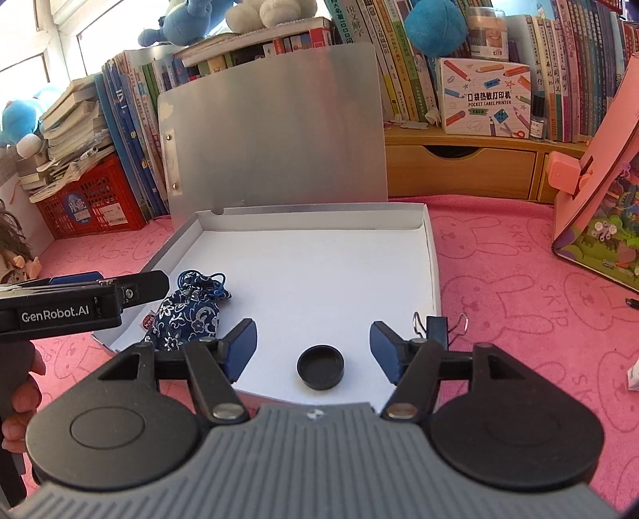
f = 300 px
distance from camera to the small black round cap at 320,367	20.3 cm
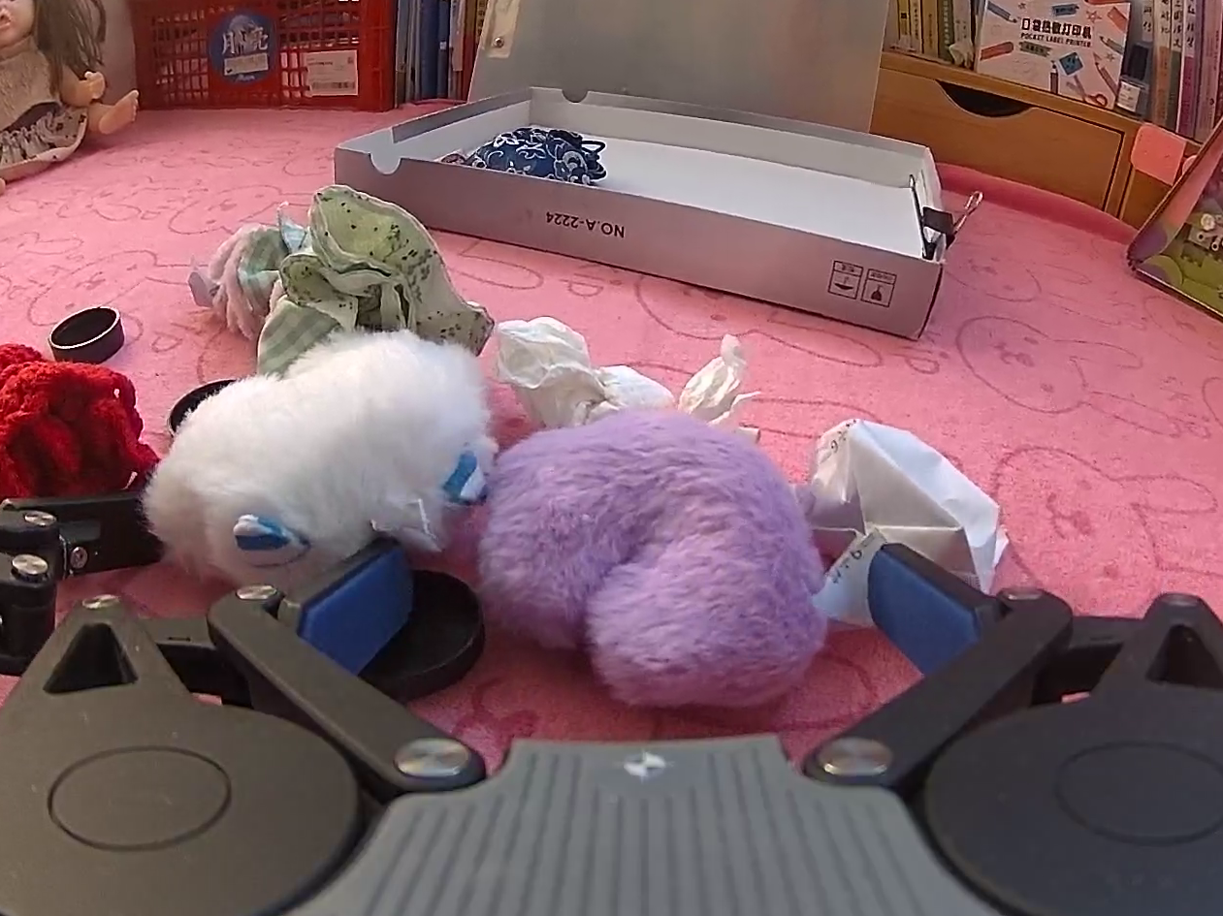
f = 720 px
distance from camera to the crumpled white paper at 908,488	15.3 cm
